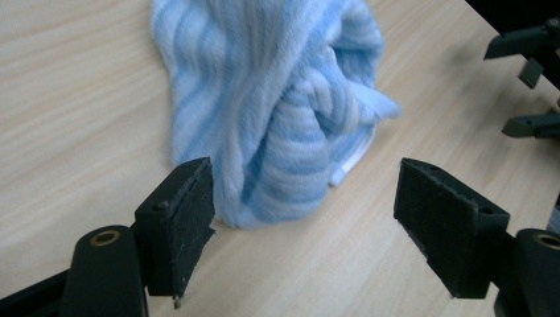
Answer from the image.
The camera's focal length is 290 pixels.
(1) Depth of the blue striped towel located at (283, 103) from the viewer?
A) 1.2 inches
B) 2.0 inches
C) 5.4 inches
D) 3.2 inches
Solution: C
